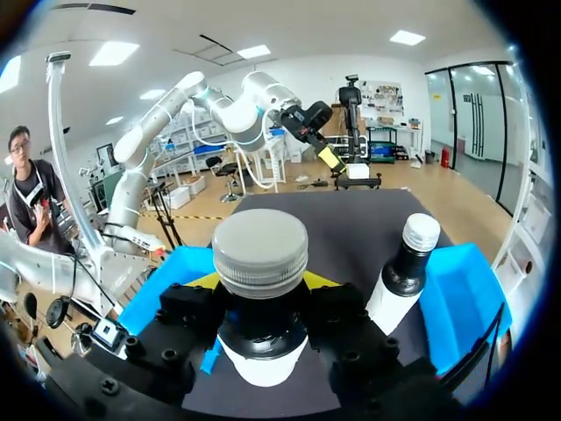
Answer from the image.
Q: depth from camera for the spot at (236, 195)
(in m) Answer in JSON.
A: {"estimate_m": 2.71}
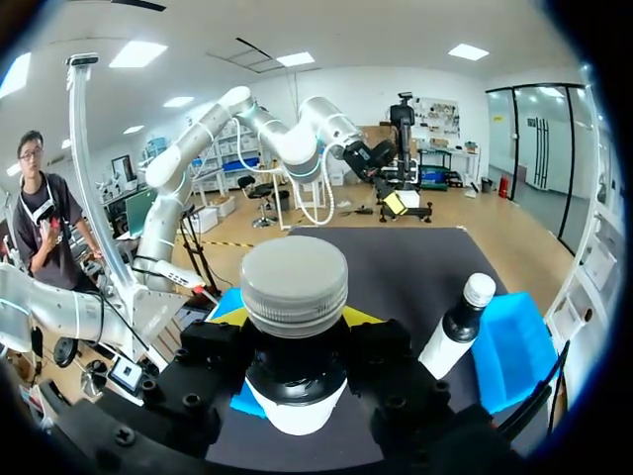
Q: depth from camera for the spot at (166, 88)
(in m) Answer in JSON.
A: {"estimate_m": 2.43}
